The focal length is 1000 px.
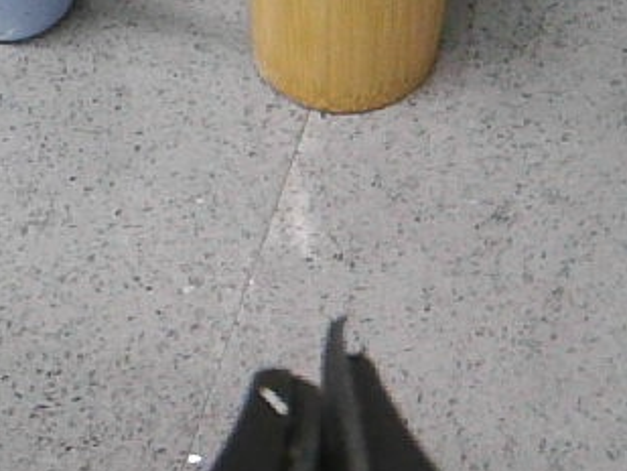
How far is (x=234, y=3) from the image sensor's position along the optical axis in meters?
0.438

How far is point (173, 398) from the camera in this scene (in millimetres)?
345

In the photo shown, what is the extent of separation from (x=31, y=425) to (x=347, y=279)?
0.395 ft

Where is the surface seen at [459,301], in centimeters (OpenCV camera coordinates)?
(5.2, 2.3, 36.2)

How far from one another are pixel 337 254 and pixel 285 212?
0.027 metres

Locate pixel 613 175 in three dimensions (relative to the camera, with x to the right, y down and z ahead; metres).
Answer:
(0.116, -0.023, 0.389)

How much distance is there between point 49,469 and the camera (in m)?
0.333

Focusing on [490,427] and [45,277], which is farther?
[45,277]

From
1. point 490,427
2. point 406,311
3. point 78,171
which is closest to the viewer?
point 490,427

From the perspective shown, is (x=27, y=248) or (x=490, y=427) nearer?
(x=490, y=427)

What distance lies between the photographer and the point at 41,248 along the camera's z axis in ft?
1.232

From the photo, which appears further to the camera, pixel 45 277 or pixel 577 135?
pixel 577 135

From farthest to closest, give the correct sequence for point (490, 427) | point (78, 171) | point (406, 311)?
1. point (78, 171)
2. point (406, 311)
3. point (490, 427)

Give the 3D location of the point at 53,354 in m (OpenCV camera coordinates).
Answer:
(-0.091, 0.041, 0.354)

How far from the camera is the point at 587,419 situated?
33.9 centimetres

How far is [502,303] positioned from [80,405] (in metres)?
0.152

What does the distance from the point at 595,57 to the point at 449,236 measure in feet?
0.362

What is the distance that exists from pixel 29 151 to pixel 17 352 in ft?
0.287

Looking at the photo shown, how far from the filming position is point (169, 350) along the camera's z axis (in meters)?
0.354

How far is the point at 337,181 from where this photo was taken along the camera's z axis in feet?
1.276

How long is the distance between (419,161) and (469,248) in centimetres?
4.3

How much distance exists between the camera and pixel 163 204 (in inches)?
15.17

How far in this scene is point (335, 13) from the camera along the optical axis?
35.4cm
